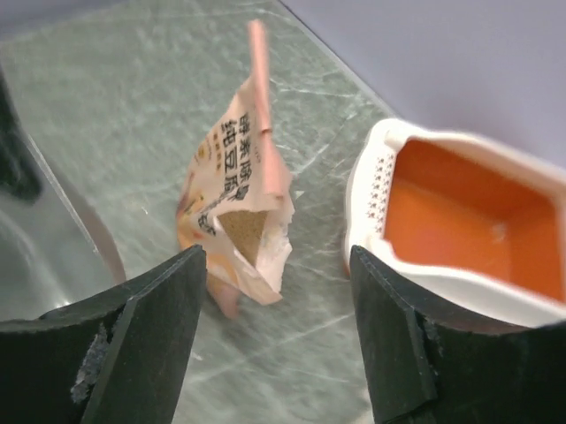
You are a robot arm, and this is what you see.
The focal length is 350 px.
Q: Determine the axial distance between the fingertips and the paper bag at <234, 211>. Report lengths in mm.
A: ~132 millimeters
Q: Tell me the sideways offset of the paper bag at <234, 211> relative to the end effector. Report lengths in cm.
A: left 4.9 centimeters
